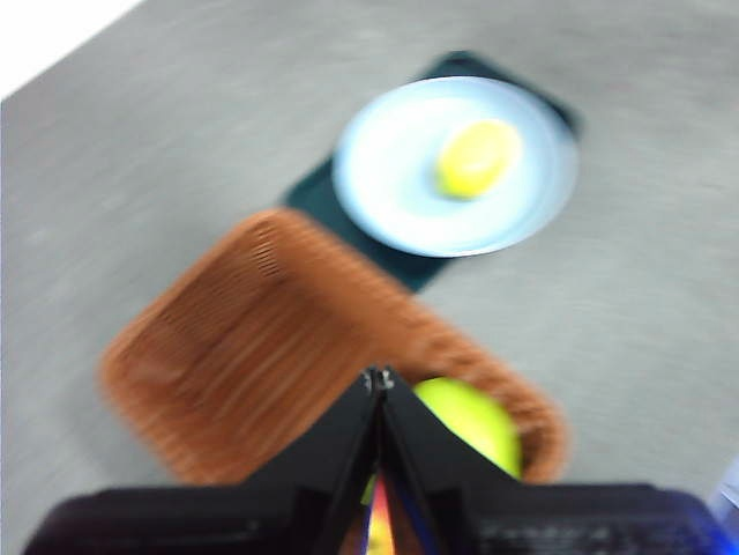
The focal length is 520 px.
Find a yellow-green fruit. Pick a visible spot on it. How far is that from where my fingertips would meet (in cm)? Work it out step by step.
Where the fingertips would meet: at (377, 384), depth: about 13.3 cm
Yellow-green fruit: at (473, 161), depth: about 44.0 cm
Forward = object depth - fingertip depth = 44.0 - 13.3 = 30.7 cm
Right of the fingertips: about 8.0 cm
Down from the fingertips: about -12.5 cm
Distance = sqrt(forward^2 + right^2 + down^2) = sqrt(30.7^2 + 8.0^2 + (-12.5)^2) = 34.1 cm
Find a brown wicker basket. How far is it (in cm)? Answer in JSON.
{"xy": [232, 363], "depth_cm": 43.3}
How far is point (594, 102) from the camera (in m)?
0.524
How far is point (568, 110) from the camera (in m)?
0.517
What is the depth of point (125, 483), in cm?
41.1
